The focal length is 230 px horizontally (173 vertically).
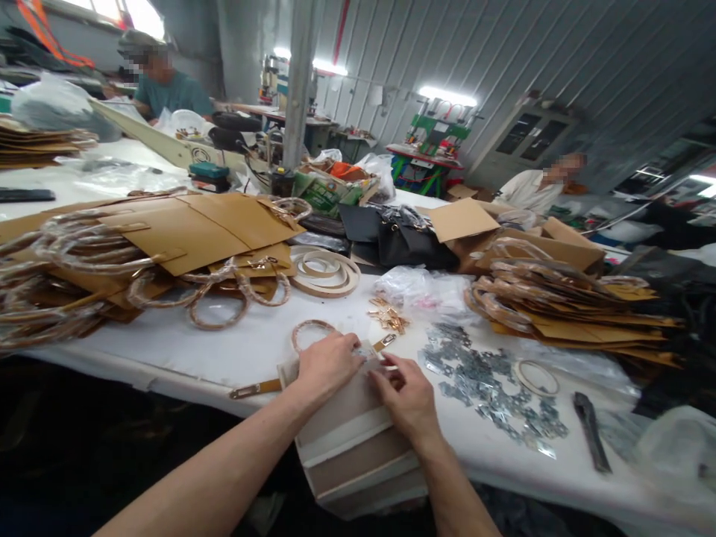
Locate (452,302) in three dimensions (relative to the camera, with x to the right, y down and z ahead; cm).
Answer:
(22.8, 11.0, 57.5)

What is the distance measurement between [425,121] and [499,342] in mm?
3782

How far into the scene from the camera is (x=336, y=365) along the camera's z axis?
328mm

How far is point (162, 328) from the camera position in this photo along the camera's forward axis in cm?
39.2

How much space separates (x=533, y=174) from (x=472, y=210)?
1983mm

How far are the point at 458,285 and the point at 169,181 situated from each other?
1.109 m

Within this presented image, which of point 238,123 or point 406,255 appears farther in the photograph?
point 238,123

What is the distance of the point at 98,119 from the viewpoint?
1003mm

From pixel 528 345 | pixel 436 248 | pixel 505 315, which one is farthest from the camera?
pixel 436 248

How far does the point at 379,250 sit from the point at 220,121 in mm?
832

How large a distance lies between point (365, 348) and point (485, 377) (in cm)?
27.4

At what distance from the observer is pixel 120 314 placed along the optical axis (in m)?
0.363

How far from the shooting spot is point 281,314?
0.492m

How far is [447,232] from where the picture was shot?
2.274 ft

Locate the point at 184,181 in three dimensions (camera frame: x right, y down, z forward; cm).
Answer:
(-66.7, -44.4, 88.0)

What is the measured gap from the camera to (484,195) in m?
3.293

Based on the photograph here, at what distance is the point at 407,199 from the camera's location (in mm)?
1502

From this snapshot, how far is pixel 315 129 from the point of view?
3.864 meters

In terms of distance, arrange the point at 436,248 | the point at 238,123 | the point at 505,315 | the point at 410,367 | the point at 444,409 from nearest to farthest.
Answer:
the point at 410,367 < the point at 444,409 < the point at 505,315 < the point at 436,248 < the point at 238,123

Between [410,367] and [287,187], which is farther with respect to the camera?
[287,187]

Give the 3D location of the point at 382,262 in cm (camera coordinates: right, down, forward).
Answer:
(7.1, -2.3, 69.6)

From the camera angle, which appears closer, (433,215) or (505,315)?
(505,315)

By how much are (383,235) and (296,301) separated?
366mm
